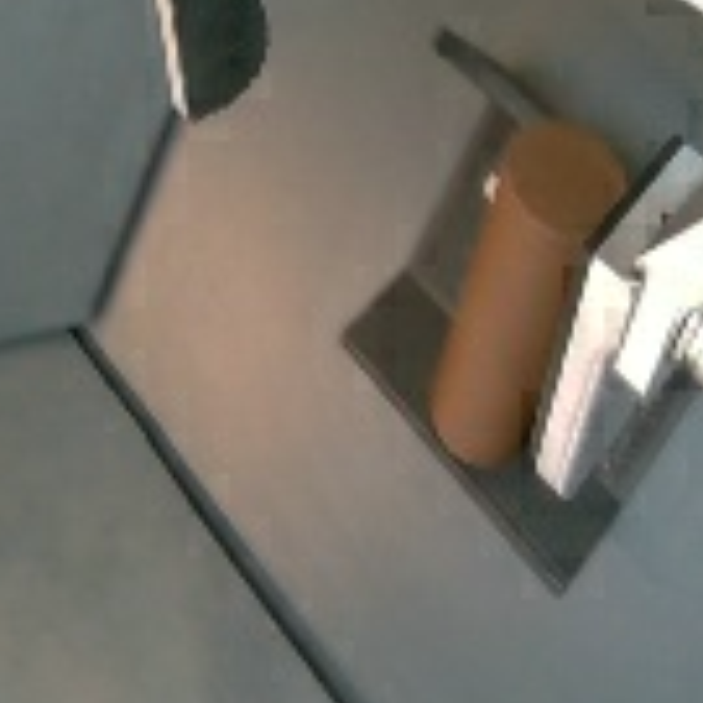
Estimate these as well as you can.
**Question:** Along the optical axis, what's the offset from the spot at (502, 278) to the spot at (148, 434) (cm)? No need to be exact. Reply in plain English.
**Answer:** The gap is 19 centimeters.

**Question:** Quick one: depth of the spot at (299, 429) (cm)? No need to be exact. Reply in plain English.
**Answer:** Its depth is about 40 centimeters.

**Question:** Which of the spot at (565, 518) and the spot at (356, 507) is at the greater distance from the camera? Reply in plain English.
**Answer:** The spot at (356, 507), by depth.

**Question:** In this picture, how far from the camera is the spot at (179, 262) (cm)? No need to be exact. Reply in plain English.
**Answer:** Maybe 43 centimeters.

